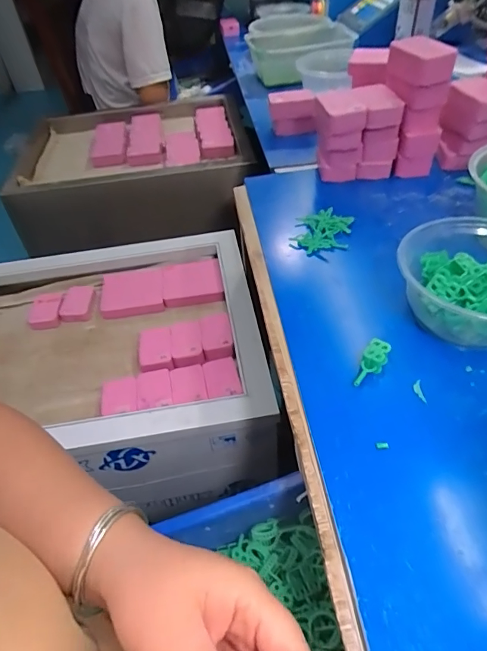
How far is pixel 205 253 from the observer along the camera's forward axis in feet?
2.578

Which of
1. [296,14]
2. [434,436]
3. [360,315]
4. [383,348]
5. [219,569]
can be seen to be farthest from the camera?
[296,14]

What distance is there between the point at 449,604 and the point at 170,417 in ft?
1.136

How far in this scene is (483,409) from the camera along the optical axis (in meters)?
0.341

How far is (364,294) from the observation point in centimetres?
43.9

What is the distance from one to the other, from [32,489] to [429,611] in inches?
9.86

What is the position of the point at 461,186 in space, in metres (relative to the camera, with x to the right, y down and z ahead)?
(0.276, -0.176, 0.563)

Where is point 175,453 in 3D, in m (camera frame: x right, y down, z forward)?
(-0.087, 0.163, 0.561)

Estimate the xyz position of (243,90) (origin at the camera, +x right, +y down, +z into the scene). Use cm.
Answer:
(-0.1, -46.2, 86.7)

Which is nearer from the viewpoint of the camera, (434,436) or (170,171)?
(434,436)

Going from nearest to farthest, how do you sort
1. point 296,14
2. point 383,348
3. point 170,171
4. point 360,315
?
point 383,348 < point 360,315 < point 170,171 < point 296,14

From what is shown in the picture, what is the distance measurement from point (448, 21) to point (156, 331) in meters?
0.847

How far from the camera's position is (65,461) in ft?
1.026

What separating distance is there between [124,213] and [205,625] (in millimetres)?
790

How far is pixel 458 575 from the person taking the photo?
0.867ft

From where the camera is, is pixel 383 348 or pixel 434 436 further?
pixel 383 348

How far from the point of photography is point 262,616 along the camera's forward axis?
0.674 ft

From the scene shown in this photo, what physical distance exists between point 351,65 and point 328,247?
341 mm

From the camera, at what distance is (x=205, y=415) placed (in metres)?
0.528

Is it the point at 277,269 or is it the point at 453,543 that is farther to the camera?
the point at 277,269

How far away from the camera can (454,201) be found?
0.542 meters

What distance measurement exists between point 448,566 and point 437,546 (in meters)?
0.011

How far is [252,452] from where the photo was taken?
23.10 inches
